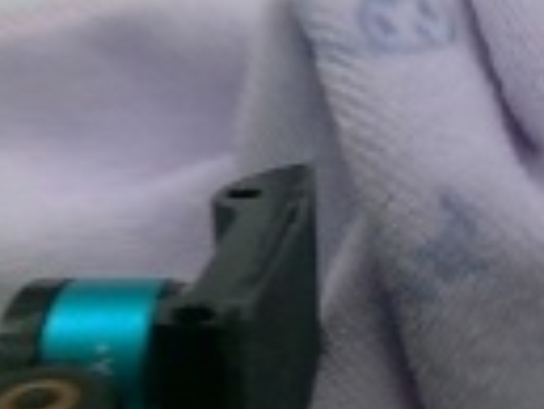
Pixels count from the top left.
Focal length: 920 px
What's the range from the camera to pixel (10,115)? A rough figure will do. Don't use digits.
eighteen centimetres

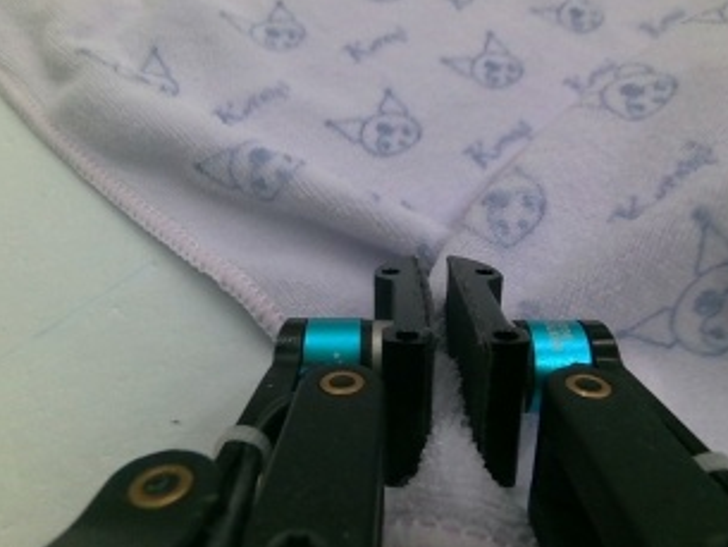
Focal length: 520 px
What's the range from the camera to pixel (686,397)? A rough figure will do. Don't use digits.
eleven centimetres

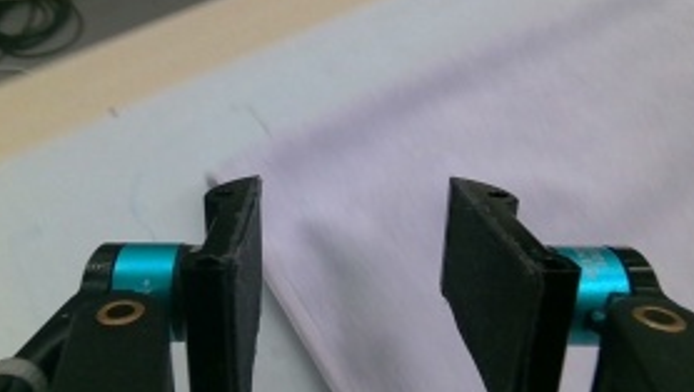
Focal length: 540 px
What's the range from the camera to pixel (151,305)? A rough figure will do. Don't use digits.
seven centimetres

